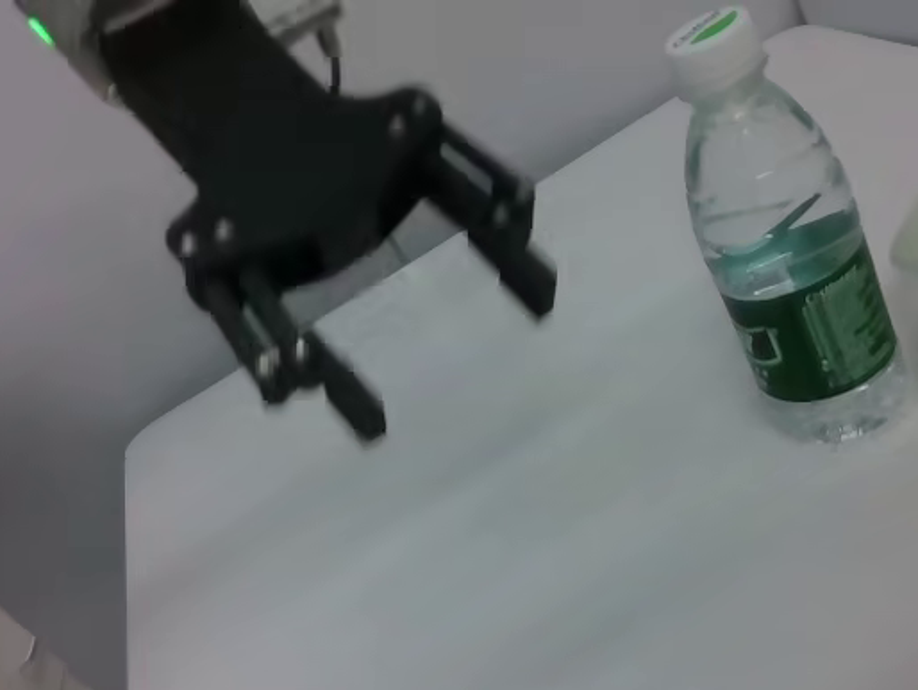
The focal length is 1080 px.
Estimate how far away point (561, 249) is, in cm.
71.6
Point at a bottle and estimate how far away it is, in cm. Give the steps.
Pixel: (792, 269)
Edges: (702, 251), (854, 198)
Apparent size = √((854 − 702)² + (251 − 198)²) = 161 px
Actual size ≈ 5.9 cm
Distance = focal length × actual size / apparent size = 1080 × 5.9 / 161 = 39.6 cm
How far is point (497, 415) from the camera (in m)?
0.595
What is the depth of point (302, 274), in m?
0.334
